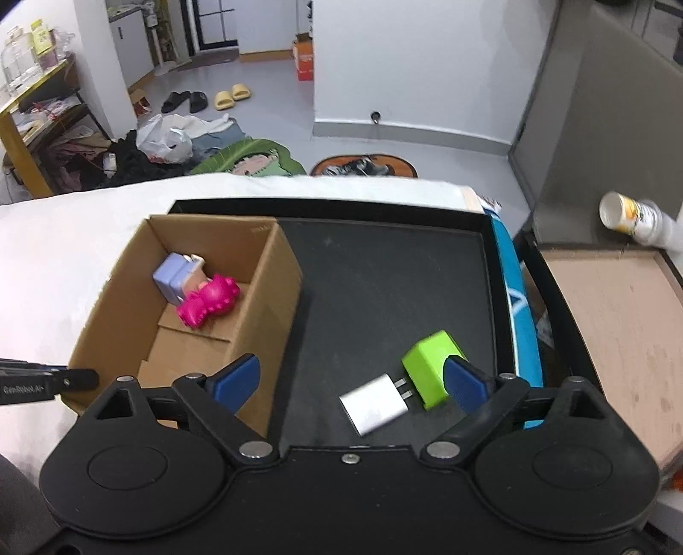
Q: box visible?
A: yep
Q: Which lies at a shorter distance from the camera: the spot at x=157, y=233 or the spot at x=213, y=89?
A: the spot at x=157, y=233
Q: Where in the image do you see any tray, and how far from the camera (in mm)?
A: x=384, y=273, 351 mm
Q: Tell me whether the spot at x=176, y=526 is closer to the camera than the green block.
A: yep
